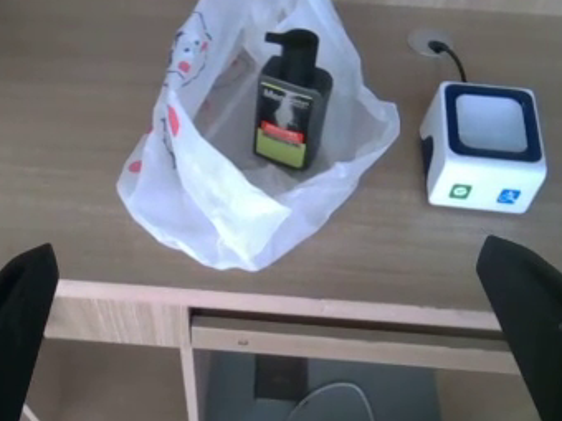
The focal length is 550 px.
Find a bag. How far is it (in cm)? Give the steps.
Location: (199, 190)
Edge pixels: (167, 67), (359, 180)
Span in the image = √((359 - 167)² + (180 - 67)²) = 223 px
True span ≈ 18.6 cm
Distance = focal length × true span / span in the image = 550 × 18.6 / 223 = 45.9 cm
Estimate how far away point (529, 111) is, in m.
0.513
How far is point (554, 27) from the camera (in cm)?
70.2
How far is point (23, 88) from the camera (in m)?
0.620
